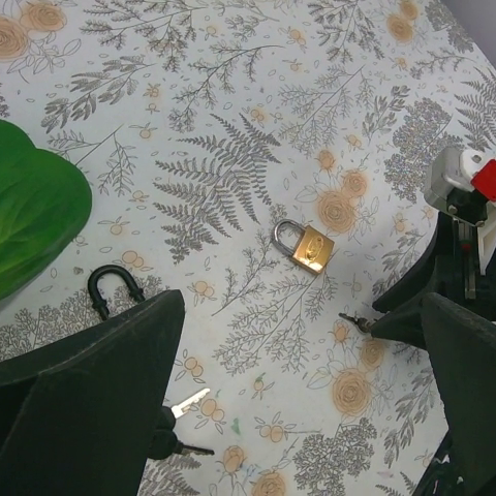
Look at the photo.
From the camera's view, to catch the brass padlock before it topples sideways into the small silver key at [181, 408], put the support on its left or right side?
left
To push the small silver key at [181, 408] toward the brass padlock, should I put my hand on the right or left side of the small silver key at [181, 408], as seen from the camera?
left
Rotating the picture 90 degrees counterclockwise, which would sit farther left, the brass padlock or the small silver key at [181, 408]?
the brass padlock
